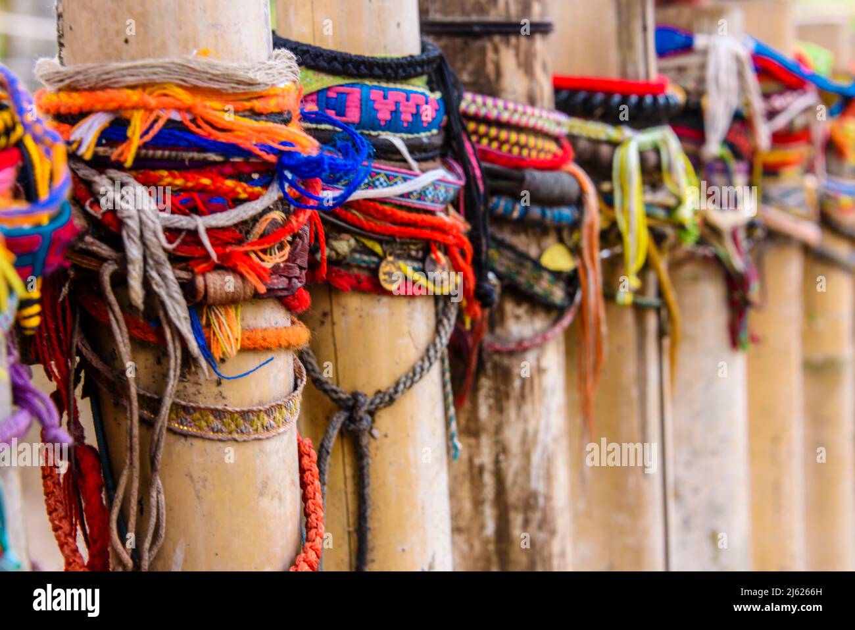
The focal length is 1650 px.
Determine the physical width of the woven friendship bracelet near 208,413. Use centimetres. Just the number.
1.3

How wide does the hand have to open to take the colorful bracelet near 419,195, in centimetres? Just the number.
1.7

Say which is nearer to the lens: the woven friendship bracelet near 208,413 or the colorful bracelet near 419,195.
woven friendship bracelet

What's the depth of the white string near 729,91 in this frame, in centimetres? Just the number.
112.1

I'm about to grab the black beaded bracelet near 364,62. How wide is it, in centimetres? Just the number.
1.0

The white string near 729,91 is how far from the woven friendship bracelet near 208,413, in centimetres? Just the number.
56.4

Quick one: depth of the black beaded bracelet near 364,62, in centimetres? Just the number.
77.1

